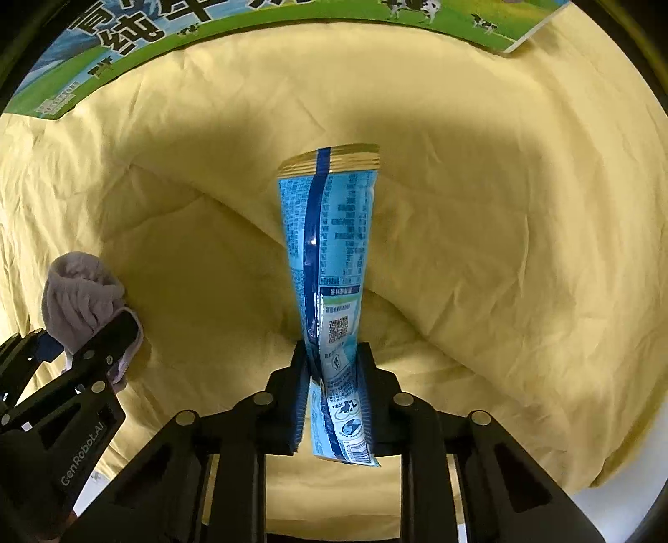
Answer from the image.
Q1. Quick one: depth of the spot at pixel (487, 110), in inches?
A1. roughly 4.2 in

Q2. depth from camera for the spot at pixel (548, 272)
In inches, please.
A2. roughly 4.7 in

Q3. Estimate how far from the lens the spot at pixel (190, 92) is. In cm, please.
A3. roughly 11.0 cm

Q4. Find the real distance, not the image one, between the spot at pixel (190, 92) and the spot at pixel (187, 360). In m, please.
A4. roughly 0.173 m

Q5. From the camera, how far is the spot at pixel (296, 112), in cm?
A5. roughly 11.4 cm

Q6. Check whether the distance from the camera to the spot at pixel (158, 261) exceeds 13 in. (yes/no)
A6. no

